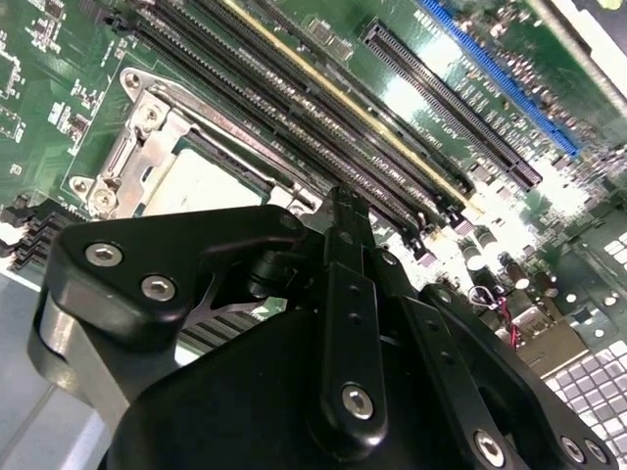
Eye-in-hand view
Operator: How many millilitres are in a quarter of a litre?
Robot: 250 millilitres
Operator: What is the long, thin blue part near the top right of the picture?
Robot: It is a blue slot on the green circuit board.
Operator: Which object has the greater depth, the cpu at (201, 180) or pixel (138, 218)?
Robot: cpu at (201, 180)
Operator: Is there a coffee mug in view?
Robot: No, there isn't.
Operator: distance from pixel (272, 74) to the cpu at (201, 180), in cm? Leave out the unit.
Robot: 5.1
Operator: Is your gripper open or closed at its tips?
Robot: Closed, or nearly so
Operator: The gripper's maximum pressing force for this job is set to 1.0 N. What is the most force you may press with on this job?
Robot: You may press with at most 1.0 N.
